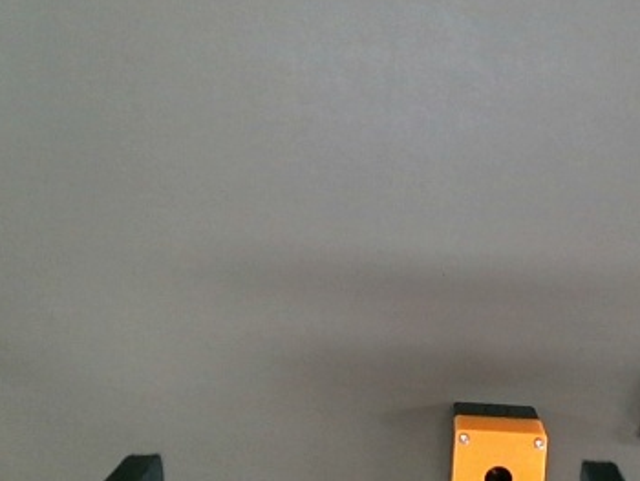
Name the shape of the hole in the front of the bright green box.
The box is orange, not green; its hole is round.

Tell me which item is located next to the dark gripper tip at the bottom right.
The orange box with a black base is next to the right gripper tip.

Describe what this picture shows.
A plain grey surface fills most of the view, with a small orange and black box and dark gripper tips at the bottom edge.

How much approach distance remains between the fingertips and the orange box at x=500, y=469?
The remaining forward travel before the fingers are even with the orange box at x=500, y=469 is 38.6 cm.

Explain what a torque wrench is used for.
It tightens a bolt or nut to a set amount of turning force.

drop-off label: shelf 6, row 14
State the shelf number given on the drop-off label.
Shelf 6

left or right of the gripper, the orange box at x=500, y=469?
For alignment with the orange box at x=500, y=469, the direction of travel is right.

